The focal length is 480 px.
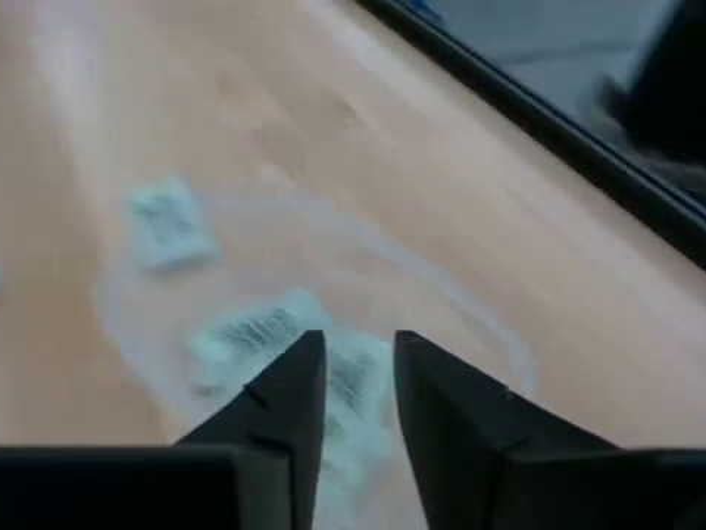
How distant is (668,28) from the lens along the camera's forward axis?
1.765m

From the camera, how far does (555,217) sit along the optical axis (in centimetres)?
30.4

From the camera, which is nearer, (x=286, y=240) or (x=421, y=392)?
(x=421, y=392)

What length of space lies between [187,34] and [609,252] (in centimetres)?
35.8

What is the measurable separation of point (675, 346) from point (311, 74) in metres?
0.302

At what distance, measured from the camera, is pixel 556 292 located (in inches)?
10.20

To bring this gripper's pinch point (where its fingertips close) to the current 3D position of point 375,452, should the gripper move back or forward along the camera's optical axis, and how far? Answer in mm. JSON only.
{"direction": "forward", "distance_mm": 67}

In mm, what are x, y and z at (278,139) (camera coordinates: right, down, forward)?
(-49, -82, 308)

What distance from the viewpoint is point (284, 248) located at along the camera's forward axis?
244 millimetres

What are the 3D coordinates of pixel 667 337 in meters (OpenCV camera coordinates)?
(0.157, 0.037, 0.250)

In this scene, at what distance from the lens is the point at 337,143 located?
0.318m

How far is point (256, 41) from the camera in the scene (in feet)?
1.310

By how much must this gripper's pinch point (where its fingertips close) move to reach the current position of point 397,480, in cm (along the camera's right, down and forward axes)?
(1.5, 5.9, 6.4)

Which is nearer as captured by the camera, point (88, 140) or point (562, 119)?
point (88, 140)

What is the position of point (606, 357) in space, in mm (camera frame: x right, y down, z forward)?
(120, 44, 235)

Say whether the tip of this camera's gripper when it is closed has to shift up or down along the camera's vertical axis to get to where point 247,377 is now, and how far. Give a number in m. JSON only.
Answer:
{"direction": "down", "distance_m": 0.025}

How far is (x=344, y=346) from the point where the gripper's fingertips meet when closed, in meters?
0.098

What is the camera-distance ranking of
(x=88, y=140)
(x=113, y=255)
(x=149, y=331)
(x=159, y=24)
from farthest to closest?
1. (x=159, y=24)
2. (x=88, y=140)
3. (x=113, y=255)
4. (x=149, y=331)

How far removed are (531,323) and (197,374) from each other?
160 millimetres

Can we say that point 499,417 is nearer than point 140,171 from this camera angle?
Yes

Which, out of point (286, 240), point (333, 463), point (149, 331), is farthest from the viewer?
point (286, 240)

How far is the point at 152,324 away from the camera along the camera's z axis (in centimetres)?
19.9

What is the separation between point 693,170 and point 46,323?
2130mm

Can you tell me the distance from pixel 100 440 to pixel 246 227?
12.4 centimetres

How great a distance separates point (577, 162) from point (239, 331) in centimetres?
26.6

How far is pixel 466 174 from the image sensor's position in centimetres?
31.8

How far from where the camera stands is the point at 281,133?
0.314 metres
